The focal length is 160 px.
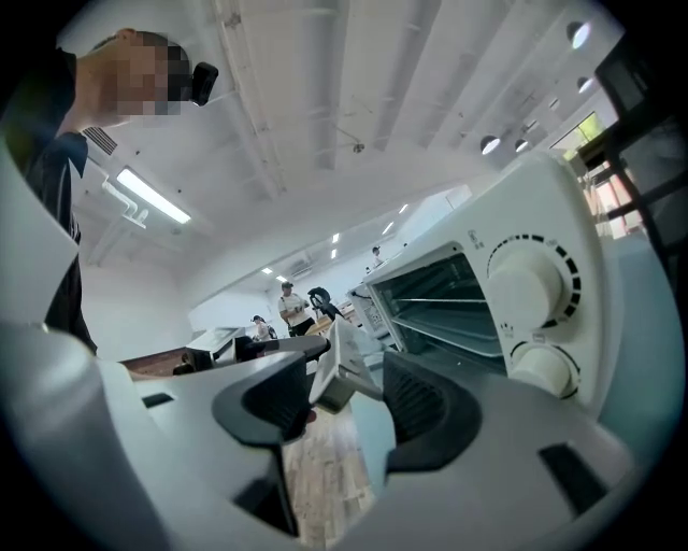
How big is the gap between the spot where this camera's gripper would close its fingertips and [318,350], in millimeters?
78

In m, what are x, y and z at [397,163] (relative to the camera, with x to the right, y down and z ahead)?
(1.294, -2.641, 3.378)

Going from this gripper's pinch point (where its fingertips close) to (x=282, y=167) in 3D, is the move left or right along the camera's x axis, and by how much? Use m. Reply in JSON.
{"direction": "left", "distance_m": 1.097}

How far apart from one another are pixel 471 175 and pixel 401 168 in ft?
8.045

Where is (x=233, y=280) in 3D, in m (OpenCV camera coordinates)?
(-2.011, 0.148, 2.631)

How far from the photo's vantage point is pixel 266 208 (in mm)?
2887

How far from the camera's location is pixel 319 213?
9.800ft

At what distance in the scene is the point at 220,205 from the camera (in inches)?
92.95

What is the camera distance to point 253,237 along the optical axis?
2781 mm

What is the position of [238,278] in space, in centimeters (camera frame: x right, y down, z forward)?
(-192.4, 10.9, 264.7)

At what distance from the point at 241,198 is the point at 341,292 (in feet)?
13.060

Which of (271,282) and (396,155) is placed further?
(271,282)

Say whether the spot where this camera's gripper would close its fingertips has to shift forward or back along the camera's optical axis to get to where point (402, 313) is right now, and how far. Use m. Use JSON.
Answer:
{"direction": "forward", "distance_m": 0.272}

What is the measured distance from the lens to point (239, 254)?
270.6 cm

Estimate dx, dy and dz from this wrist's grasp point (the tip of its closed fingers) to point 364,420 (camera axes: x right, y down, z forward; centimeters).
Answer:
(5.0, 24.8, 15.4)

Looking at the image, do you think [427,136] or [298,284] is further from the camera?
[298,284]

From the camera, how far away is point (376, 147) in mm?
3177

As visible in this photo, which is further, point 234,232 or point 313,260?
point 313,260

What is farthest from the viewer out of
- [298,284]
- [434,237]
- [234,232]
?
[298,284]

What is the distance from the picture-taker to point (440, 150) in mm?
3626

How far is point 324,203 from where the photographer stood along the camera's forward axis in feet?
9.936

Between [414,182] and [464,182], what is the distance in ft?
6.126

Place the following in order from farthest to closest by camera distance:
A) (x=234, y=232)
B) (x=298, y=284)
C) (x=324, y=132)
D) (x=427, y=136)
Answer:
1. (x=298, y=284)
2. (x=427, y=136)
3. (x=234, y=232)
4. (x=324, y=132)

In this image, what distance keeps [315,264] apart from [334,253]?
758 mm

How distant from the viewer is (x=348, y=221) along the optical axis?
3.029 meters

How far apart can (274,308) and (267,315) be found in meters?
0.390

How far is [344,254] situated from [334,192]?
2.689 m
